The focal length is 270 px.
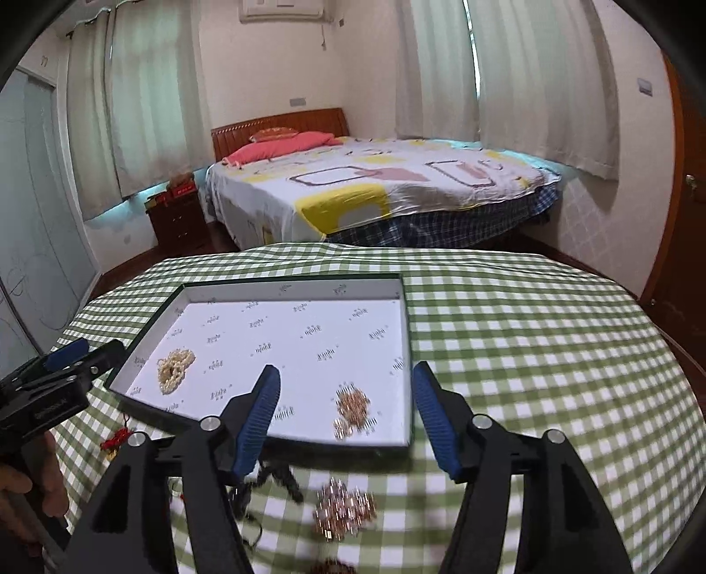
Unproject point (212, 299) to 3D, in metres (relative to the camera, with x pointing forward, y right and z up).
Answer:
(0.373, -0.198, 0.005)

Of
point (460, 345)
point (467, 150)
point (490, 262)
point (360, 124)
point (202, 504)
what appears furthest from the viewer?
point (360, 124)

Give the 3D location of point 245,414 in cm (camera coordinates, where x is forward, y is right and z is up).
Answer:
(8.0, -3.3, -3.7)

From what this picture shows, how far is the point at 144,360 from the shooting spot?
0.28 m

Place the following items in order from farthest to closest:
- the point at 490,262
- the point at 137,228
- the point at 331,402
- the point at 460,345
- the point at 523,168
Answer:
the point at 137,228 → the point at 523,168 → the point at 490,262 → the point at 460,345 → the point at 331,402

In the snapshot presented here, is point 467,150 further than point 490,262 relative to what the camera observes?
Yes

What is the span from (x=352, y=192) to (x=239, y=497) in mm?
560

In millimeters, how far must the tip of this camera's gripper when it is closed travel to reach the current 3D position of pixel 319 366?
135

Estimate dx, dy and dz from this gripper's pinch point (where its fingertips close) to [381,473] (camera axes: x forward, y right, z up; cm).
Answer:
(4.0, 2.6, -8.9)

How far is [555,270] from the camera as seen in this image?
0.37m

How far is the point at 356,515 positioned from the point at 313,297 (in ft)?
0.85

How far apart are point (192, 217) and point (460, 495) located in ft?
7.45

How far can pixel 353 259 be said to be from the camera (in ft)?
1.33

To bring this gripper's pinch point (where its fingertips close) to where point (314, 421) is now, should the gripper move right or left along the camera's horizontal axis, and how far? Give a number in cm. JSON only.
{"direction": "left", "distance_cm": 2.6}

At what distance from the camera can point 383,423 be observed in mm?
202

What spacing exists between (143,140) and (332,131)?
184.3 centimetres

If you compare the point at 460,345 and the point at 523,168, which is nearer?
the point at 460,345

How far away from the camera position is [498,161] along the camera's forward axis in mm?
1014

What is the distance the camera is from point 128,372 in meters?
0.25

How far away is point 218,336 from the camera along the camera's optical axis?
311 millimetres

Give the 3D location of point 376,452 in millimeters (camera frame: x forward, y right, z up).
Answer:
(163, 22, -102)

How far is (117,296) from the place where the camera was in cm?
44.7

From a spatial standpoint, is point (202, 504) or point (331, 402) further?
point (331, 402)

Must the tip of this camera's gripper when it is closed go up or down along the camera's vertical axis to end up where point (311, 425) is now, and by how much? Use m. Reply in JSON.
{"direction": "down", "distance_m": 0.066}

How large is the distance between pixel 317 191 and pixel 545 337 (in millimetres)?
519

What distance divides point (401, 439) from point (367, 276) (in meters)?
0.19

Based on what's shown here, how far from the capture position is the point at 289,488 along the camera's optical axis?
0.16m
